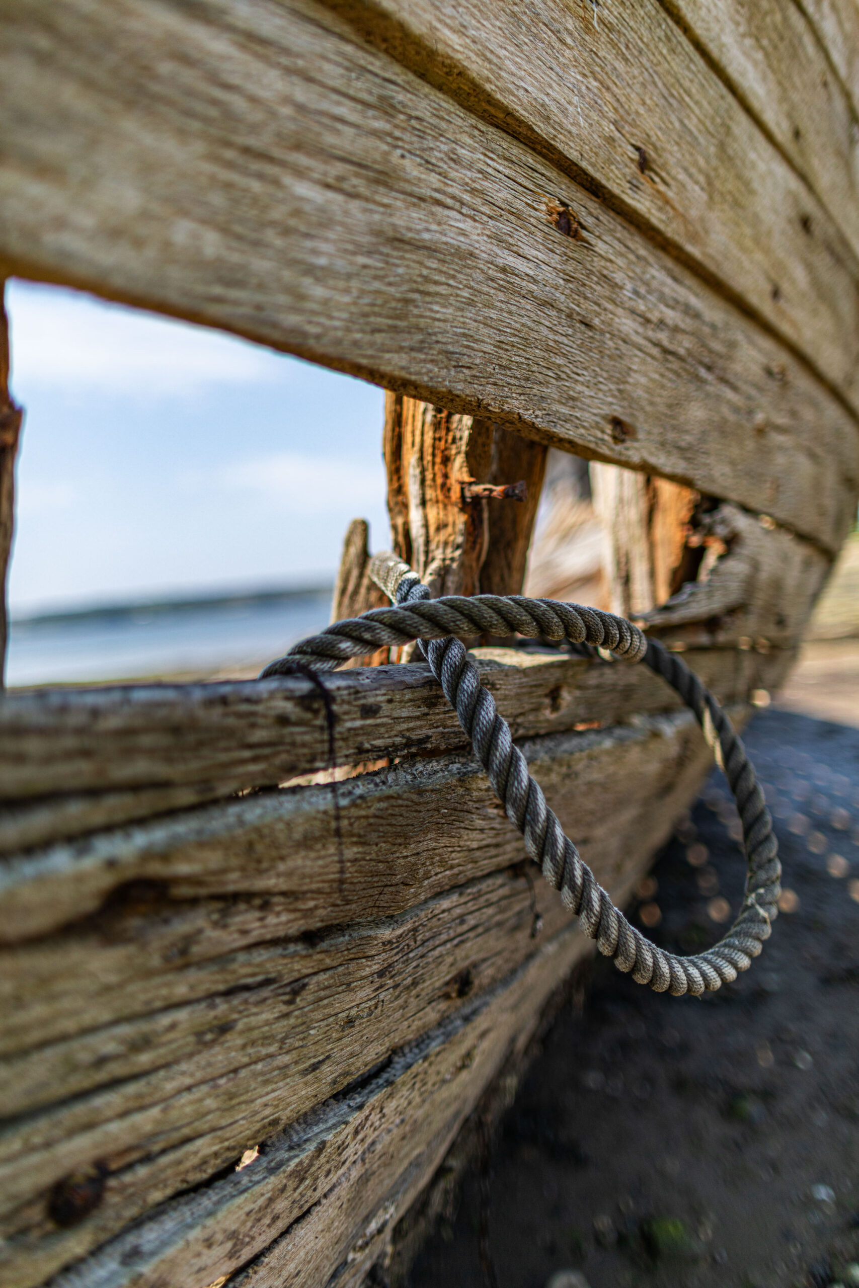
1. I'd like the distance from the camera to the gray rope at pixel (515, 767). Use millimetres. Format: JSON
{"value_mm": 449}
2. Can you see whether the spot at (241, 1023) or the spot at (75, 38) is farther from the camera? Format: JSON
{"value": "spot at (241, 1023)"}
3. distance camera the spot at (99, 276)
Use millimetres. Format: JSON
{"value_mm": 311}
4. The spot at (241, 1023) to the gray rope at pixel (515, 767), how far? Use millimetres. Format: JSON
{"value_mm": 184}
5. Guess how far the spot at (91, 748) is from the lens. Use millimetres. Format: JSON
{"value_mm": 333}
